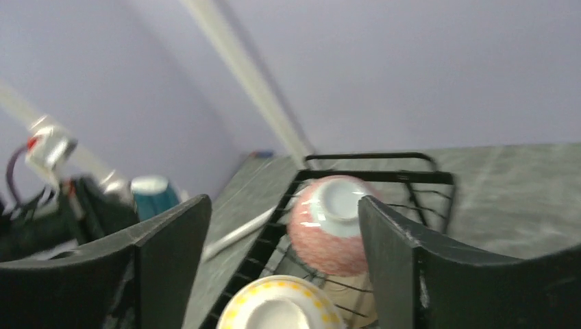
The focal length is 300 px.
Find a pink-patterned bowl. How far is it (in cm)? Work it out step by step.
Location: (323, 232)
Edges: (324, 272), (336, 175)
Span in the image = √((336 - 324)² + (272 - 175)²) = 98 px
Real span ≈ 10.1 cm
Distance from the camera = focal length × real span / span in the image = 300 × 10.1 / 98 = 30.9 cm
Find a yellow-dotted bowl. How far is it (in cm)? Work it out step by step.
Location: (281, 303)
Edges: (229, 302), (331, 302)
Span in the image = 331 - 229 = 102 px
Real span ≈ 8.9 cm
Distance from the camera = focal length × real span / span in the image = 300 × 8.9 / 102 = 26.2 cm
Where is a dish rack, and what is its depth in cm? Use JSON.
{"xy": [259, 262], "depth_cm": 35.9}
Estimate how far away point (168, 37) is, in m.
0.863
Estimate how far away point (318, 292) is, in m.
0.265
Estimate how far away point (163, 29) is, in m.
0.850
